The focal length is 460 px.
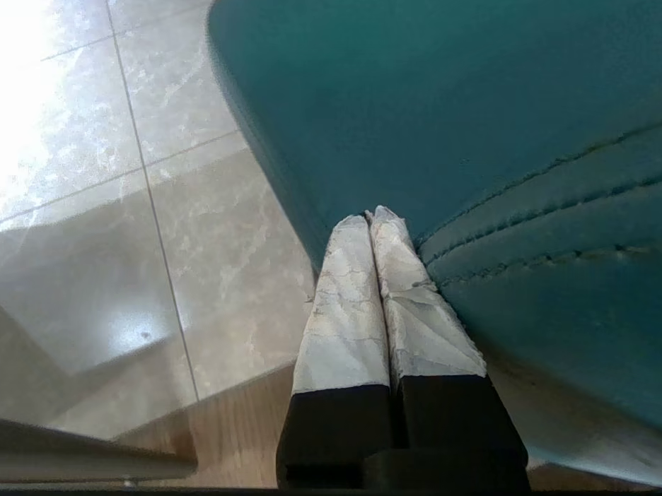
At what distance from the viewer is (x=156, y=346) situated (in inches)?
34.69

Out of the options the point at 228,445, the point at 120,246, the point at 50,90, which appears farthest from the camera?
the point at 50,90

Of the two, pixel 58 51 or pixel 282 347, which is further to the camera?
pixel 58 51

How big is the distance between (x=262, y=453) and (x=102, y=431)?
0.985ft

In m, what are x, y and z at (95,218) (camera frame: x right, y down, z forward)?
(-0.549, -0.068, 1.066)

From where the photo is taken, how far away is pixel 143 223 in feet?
3.396

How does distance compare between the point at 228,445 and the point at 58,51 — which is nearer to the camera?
the point at 228,445

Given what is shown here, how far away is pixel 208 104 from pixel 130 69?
32.8 centimetres

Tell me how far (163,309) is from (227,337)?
0.157 m

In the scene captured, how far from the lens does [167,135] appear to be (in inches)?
45.85

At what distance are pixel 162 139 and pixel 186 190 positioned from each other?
0.631 ft

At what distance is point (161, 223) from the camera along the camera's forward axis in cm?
102.6

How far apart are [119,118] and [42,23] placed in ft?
2.099

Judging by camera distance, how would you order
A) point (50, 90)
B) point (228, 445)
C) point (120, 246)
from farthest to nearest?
1. point (50, 90)
2. point (120, 246)
3. point (228, 445)

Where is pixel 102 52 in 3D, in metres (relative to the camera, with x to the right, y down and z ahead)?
(-0.689, -0.590, 1.384)

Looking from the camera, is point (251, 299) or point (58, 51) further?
point (58, 51)

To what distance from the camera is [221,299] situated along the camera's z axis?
2.976 feet

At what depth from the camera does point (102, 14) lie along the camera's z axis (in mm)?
1490

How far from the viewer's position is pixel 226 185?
1.047m

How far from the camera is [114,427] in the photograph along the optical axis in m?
0.817

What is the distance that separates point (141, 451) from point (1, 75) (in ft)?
4.525

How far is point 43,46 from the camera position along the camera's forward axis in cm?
145.8

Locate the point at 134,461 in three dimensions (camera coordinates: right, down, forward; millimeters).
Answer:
(-249, 271, 572)
